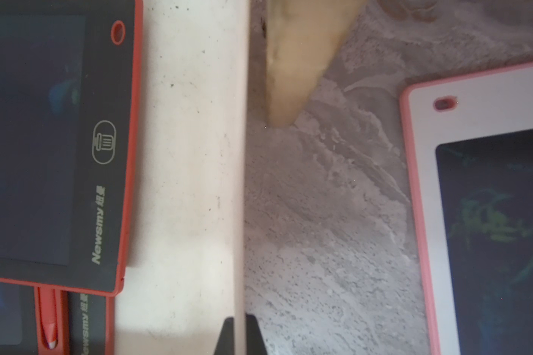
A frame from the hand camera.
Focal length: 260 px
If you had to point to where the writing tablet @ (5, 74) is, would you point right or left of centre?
left
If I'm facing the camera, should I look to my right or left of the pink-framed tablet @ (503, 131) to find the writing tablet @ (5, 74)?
right
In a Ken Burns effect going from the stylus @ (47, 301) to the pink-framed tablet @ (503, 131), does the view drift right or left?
right
